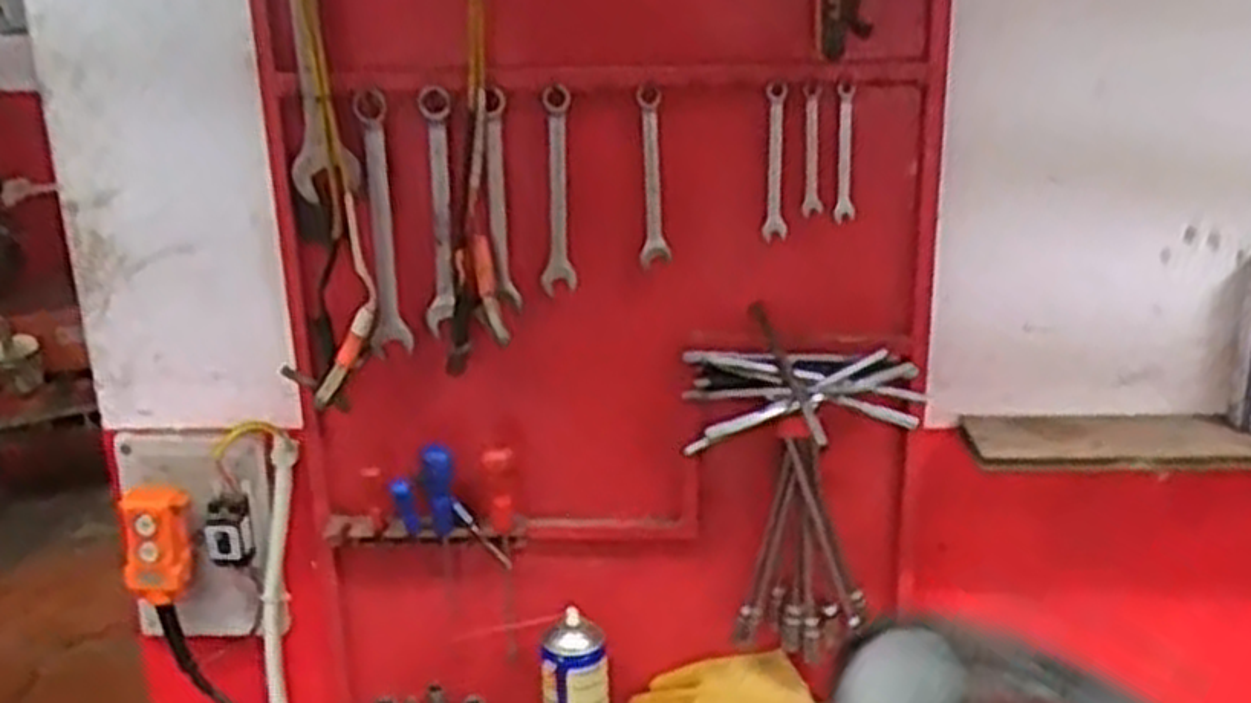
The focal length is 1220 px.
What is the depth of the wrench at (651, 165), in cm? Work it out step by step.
Opposite edges: (651, 85), (655, 261)
Actual size across the view ~ 15.2 cm
Apparent size = sqrt((655 - 651)**2 + (261 - 85)**2) = 176 px
Distance from the camera = focal length * actual size / apparent size = 1220 * 15.2 / 176 = 105.4 cm
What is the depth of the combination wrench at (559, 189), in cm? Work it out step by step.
Opposite edges: (552, 84), (552, 293)
Actual size across the view ~ 18.2 cm
Apparent size = 293 - 84 = 209 px
Distance from the camera = focal length * actual size / apparent size = 1220 * 18.2 / 209 = 106.2 cm
